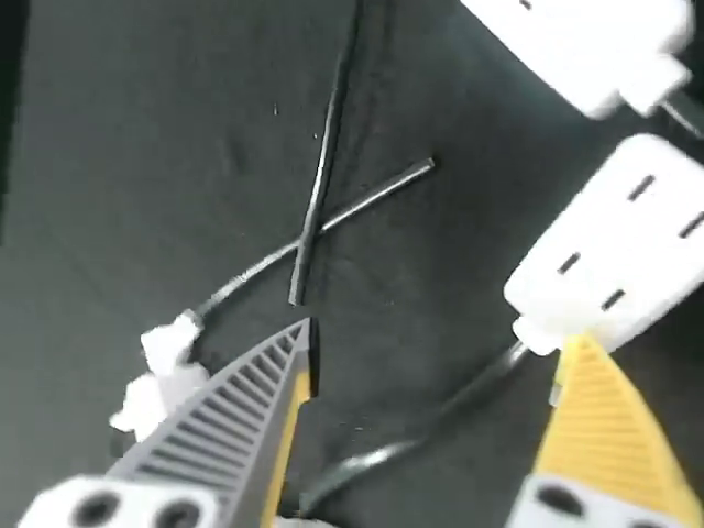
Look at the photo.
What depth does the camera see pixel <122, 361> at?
28.5 cm.
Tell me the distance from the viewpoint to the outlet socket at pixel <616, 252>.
11.6 cm.
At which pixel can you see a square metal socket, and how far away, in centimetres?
No square metal socket in view.
